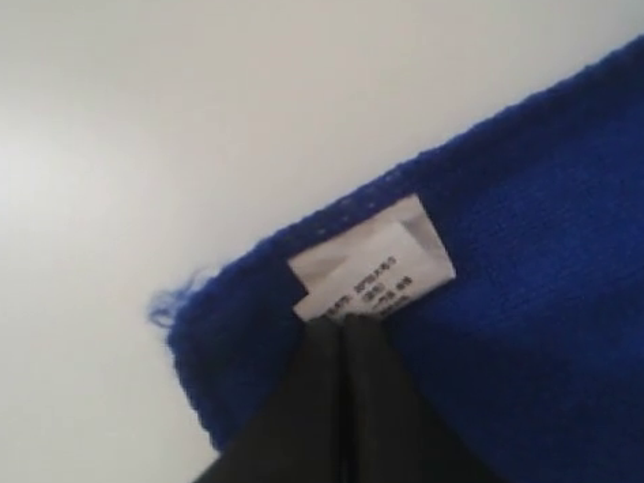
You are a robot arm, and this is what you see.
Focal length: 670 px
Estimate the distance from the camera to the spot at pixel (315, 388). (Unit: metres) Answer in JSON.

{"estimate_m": 0.092}

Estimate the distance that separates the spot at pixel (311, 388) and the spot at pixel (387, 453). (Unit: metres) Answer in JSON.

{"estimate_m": 0.018}

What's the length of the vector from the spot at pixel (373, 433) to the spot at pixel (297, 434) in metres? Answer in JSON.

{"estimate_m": 0.009}

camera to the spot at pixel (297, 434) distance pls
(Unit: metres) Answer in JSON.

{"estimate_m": 0.082}

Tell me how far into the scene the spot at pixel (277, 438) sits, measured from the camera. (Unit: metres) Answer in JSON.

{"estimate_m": 0.081}

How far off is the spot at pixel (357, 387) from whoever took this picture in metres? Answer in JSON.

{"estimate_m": 0.094}

